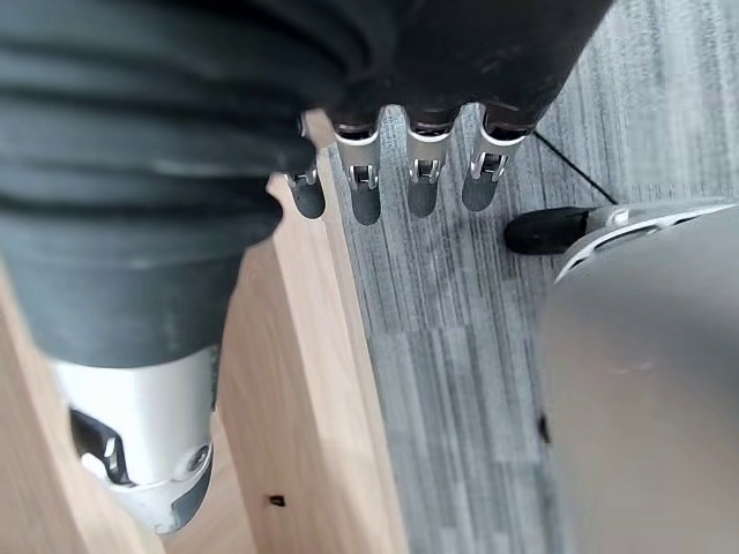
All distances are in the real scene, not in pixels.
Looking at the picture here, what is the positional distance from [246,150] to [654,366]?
0.15 metres

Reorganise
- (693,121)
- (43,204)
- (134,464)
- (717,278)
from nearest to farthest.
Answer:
(43,204), (134,464), (717,278), (693,121)

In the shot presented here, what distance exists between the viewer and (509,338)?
1.978 feet

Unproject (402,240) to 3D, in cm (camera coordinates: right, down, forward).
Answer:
(9.0, -9.7, 64.5)

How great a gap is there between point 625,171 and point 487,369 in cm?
35.5

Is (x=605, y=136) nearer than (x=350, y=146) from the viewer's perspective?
No

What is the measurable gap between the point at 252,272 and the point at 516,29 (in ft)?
2.15

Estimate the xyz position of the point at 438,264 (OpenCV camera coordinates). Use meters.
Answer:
(0.149, -0.053, 0.627)

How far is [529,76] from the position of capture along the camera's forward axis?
7.2cm

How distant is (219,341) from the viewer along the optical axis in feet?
0.23

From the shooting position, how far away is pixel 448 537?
2.350 ft

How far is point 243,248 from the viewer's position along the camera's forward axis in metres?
0.06

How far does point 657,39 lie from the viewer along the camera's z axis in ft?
1.52

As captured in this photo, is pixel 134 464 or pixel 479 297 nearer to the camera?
pixel 134 464

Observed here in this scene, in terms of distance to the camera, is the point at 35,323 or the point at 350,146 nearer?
the point at 35,323

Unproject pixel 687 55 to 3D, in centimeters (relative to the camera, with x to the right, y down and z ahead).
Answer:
(42.9, -30.6, 45.5)

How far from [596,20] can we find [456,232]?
22.03 inches

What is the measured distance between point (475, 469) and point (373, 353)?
10.92 inches

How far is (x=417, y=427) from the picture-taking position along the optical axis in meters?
0.70

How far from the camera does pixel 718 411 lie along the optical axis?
0.11 m

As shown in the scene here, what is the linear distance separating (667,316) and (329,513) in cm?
73.5

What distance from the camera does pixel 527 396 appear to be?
60.9 cm

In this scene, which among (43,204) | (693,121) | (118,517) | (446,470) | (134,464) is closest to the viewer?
(43,204)
